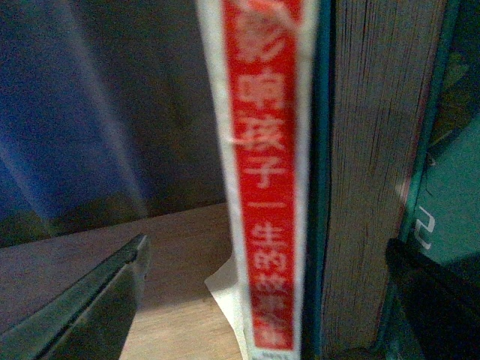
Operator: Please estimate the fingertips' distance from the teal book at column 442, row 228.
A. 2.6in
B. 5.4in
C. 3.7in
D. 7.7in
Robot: A.
